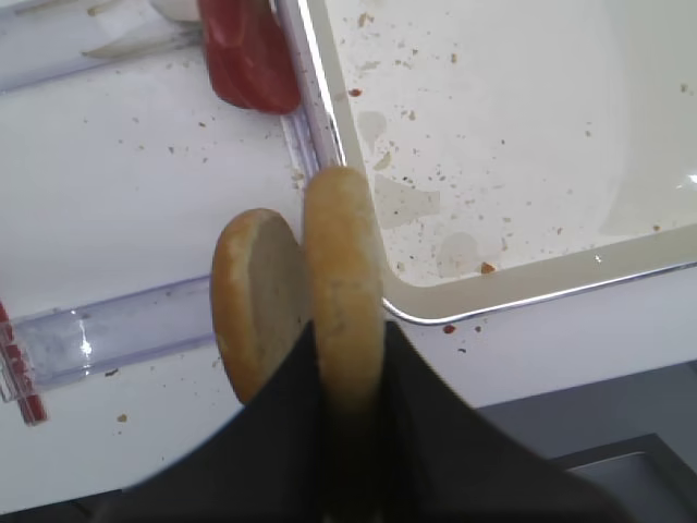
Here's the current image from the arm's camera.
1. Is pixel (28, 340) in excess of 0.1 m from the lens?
yes
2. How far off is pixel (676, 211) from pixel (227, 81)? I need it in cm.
Roughly 21.5 cm.
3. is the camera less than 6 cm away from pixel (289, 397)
no
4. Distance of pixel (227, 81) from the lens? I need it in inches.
Close to 7.7 in.
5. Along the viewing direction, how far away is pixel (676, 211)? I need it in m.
The depth is 0.257 m.
